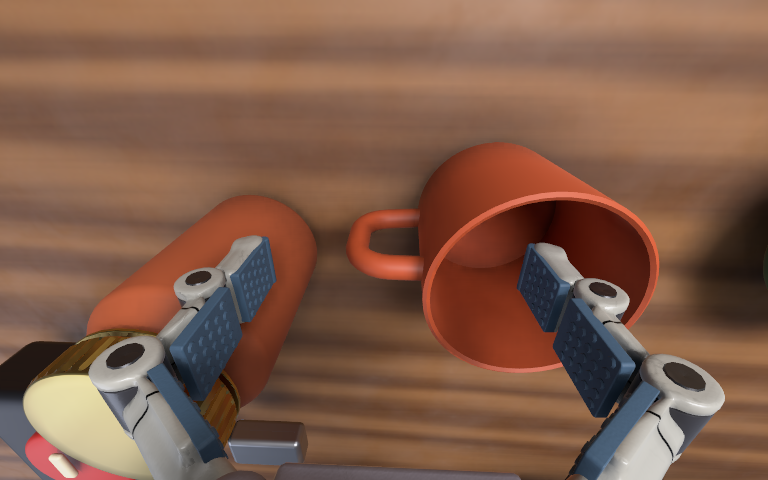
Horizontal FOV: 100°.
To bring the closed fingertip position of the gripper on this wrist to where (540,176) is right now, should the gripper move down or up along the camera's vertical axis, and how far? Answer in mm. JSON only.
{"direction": "up", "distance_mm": 33}

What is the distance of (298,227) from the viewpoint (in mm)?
199

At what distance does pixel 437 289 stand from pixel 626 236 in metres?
0.086

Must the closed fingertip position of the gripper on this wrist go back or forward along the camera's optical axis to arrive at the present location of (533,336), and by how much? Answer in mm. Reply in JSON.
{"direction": "forward", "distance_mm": 25}

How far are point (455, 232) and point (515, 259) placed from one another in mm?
116

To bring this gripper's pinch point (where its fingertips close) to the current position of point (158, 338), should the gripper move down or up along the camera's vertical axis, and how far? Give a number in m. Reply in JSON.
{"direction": "down", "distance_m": 0.018}

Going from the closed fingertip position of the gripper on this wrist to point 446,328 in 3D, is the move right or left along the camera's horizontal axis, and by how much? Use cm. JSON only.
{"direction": "right", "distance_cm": 2.4}

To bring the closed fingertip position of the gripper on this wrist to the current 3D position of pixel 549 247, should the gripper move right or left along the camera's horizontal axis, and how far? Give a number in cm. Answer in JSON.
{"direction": "right", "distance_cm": 5.8}

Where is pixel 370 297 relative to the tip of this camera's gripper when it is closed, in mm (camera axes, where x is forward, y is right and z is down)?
(104, -16, 34)

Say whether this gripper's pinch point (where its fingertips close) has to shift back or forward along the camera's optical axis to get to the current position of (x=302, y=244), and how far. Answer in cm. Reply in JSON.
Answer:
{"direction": "forward", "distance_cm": 5.5}

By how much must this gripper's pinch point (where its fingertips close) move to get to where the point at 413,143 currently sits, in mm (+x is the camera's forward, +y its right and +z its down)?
(48, 11, -64)

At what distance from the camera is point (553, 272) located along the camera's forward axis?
0.114 metres

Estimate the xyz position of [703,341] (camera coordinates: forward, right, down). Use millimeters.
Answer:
(252, 247, 78)

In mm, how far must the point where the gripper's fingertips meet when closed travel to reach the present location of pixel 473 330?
62

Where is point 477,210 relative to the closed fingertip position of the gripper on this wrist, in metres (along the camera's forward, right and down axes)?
(-0.022, 0.028, -0.020)

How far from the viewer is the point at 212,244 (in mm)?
150

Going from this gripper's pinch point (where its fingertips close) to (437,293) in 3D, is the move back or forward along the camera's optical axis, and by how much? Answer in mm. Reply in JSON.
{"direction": "forward", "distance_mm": 30}

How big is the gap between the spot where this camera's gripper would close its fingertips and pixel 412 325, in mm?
131

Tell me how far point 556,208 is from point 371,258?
0.125 m

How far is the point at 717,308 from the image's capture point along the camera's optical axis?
0.774 feet
